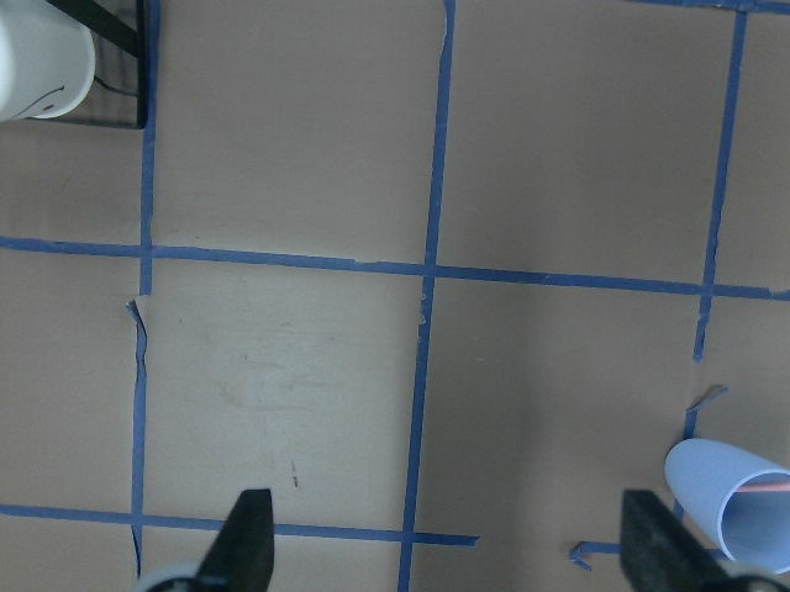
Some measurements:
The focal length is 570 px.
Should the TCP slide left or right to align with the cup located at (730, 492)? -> Right.
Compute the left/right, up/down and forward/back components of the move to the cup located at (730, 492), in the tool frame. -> 22.3 centimeters right; 10.7 centimeters down; 23.4 centimeters forward.
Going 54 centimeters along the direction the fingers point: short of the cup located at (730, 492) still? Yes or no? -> No.
